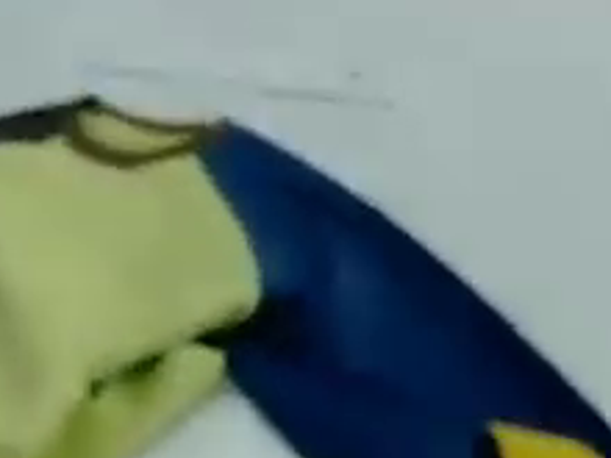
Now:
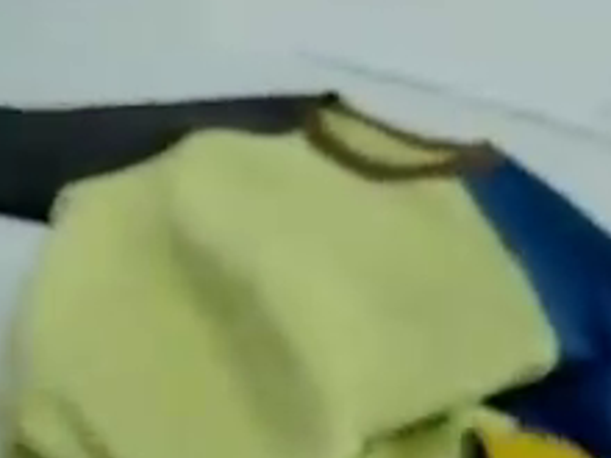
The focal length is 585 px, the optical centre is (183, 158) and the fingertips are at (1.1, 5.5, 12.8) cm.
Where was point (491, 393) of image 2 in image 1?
[201, 332]
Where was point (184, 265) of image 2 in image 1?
out of view
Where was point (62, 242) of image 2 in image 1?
out of view
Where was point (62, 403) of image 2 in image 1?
out of view
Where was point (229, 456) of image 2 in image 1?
out of view
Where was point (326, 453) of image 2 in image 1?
[47, 393]
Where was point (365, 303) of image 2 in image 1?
[101, 272]
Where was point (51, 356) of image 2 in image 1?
out of view
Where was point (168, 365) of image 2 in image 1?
out of view
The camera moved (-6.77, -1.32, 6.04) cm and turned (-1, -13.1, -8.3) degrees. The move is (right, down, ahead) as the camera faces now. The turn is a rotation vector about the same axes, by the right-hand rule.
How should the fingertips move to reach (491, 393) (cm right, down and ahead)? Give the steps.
Match in image 1: (201, 332)
Lens distortion: too large to triangulate
Depth by eye ≈ 20.9 cm
Right of the camera ≈ 13.1 cm
Down from the camera ≈ 10.0 cm
Offset = (right, down, depth) - fingertips = (13.1, 10.0, 20.9) - (1.1, 5.5, 12.8) = (12.0, 4.5, 8.1) cm
Between the fingers? no
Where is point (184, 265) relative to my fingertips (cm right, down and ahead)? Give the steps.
Match in image 1: out of view, so can't triangulate
Depth by eye ≈ 29.9 cm
Right of the camera = (x - centre x) × depth / focal length = (184 - 183) × 29.9 / 585 = 0.1 cm
Down from the camera = (y - centre y) × depth / focal length = (265 - 158) × 29.9 / 585 = 5.5 cm
Offset = (right, down, depth) - fingertips = (0.1, 5.5, 29.9) - (1.1, 5.5, 12.8) = (-1.0, 0.0, 17.1) cm
Between the fingers? no
